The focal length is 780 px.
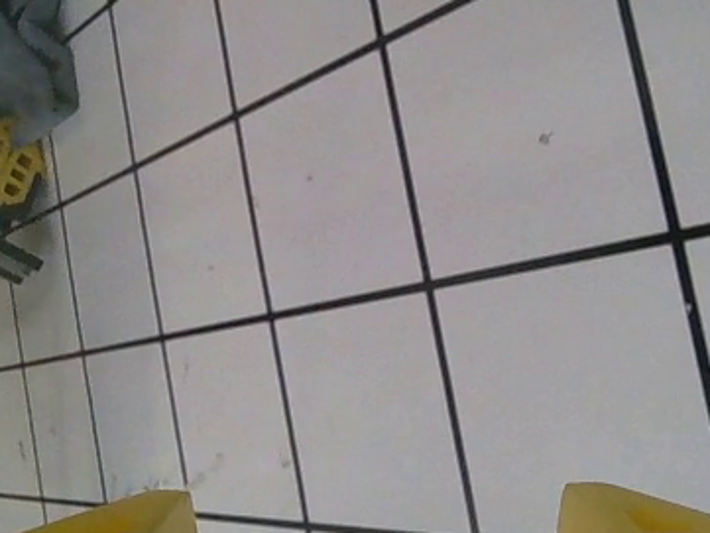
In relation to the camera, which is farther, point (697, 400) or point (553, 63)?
point (553, 63)

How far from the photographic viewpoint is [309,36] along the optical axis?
1.108 feet

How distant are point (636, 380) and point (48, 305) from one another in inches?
16.74

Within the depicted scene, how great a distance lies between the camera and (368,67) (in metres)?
0.32

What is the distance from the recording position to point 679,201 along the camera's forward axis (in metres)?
0.23

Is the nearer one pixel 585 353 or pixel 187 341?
pixel 585 353

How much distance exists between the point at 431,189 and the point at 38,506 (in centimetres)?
44.5

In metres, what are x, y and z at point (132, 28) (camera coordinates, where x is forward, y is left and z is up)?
(0.437, 0.126, 0.136)

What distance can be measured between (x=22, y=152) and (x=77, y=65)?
0.242 feet

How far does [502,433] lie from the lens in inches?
11.25

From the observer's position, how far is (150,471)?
0.47 metres

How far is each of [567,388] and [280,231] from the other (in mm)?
156

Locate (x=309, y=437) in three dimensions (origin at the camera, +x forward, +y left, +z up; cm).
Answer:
(36.0, 2.1, -7.8)

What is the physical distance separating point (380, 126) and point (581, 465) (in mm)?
149

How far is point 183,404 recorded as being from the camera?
43.3cm

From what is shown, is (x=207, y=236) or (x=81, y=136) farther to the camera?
(x=81, y=136)

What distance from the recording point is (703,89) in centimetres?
22.5

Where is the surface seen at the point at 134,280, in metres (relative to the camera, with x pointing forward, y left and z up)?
(0.458, 0.129, -0.008)

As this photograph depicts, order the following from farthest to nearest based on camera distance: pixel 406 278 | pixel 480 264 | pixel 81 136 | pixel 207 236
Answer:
pixel 81 136, pixel 207 236, pixel 406 278, pixel 480 264

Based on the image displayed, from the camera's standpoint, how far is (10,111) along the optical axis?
0.51 metres

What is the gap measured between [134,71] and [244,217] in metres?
0.13

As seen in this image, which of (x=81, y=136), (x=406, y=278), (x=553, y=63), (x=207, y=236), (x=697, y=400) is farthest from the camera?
(x=81, y=136)

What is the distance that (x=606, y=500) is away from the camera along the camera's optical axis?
8.3 cm
